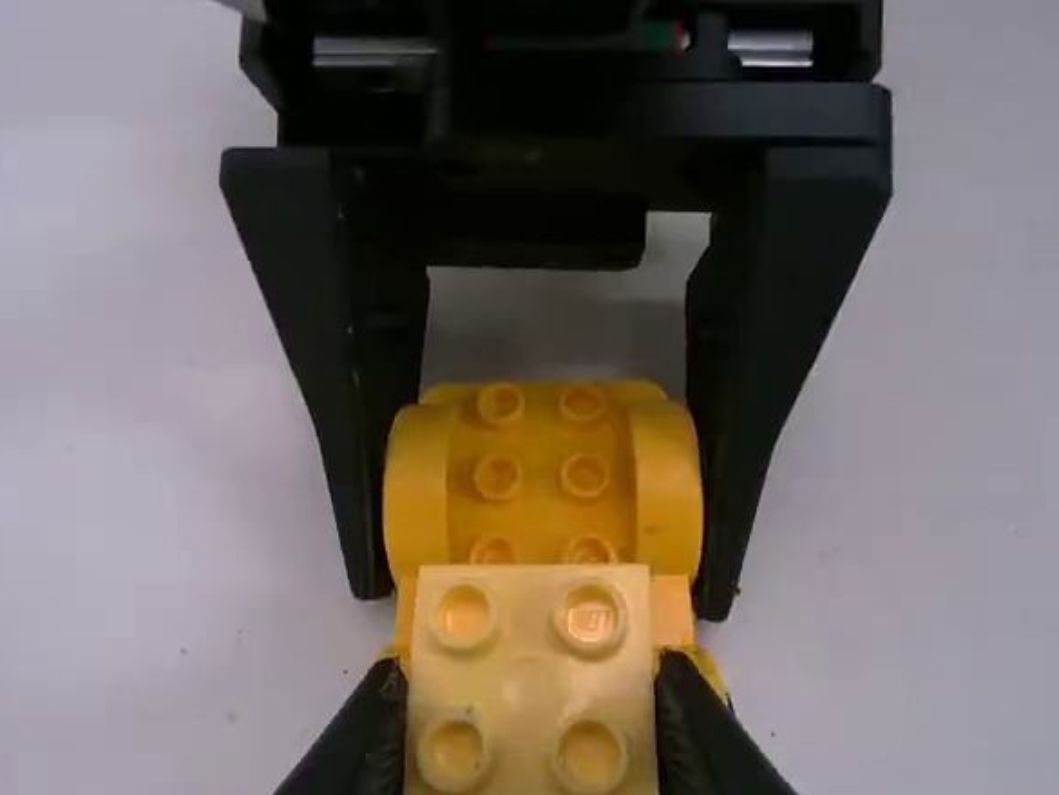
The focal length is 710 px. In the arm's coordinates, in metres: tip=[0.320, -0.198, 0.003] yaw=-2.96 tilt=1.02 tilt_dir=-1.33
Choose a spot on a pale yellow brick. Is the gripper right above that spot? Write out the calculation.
Pale yellow brick: pixel (529, 716)
Spot straight below the gripper: (529, 698)
Gap right in the image ~ 0.001 m
Gap up in the image ~ -0.004 m
Image right, in the arm's axes = (cos(yaw), sin(yaw)) = (cos(-2.96), sin(-2.96)) = (-0.984, -0.181)
Image up, in the arm's axes = (-sin(yaw), cos(yaw)) = (0.181, -0.984)
Move = gap right * image right + gap up * image up = 0.001 * (-0.984, -0.181) + (-0.004) * (0.181, -0.984) = (-0.002, 0.004) m
New position = tip + move = (0.320, -0.198) + (-0.002, 0.004) = (0.318, -0.194) m
Distance to move = sqrt((-0.002)**2 + 0.004**2) = 0.004 m
Lined up (within 0.02 m)? 0.004 < 0.02, so yes
